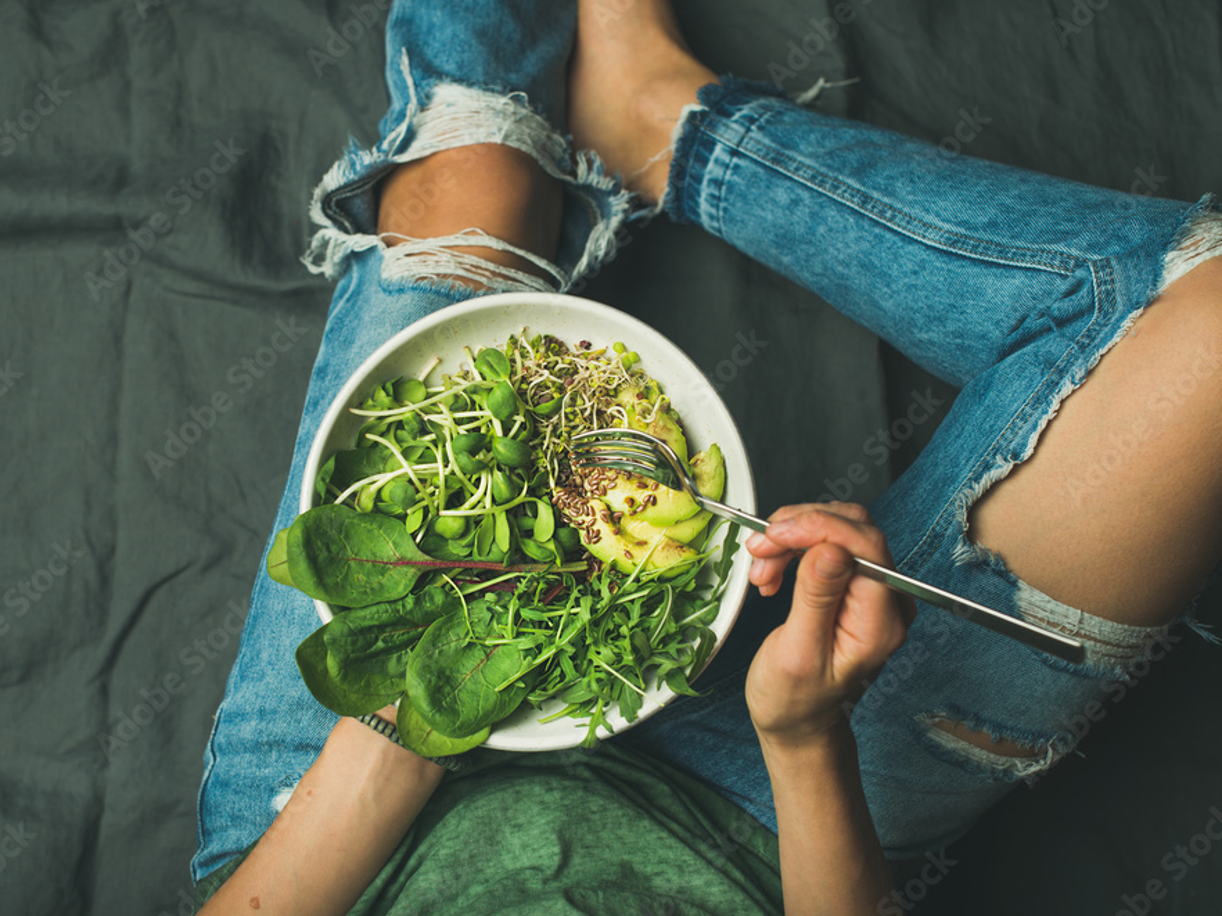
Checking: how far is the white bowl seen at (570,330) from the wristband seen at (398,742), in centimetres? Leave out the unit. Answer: 18.5
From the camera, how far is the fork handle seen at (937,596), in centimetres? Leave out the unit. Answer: 31.9
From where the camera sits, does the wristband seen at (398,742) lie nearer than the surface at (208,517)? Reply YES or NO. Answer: YES.
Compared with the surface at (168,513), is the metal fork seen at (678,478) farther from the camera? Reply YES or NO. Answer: NO.
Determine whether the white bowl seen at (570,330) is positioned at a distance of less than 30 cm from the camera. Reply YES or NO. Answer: NO.
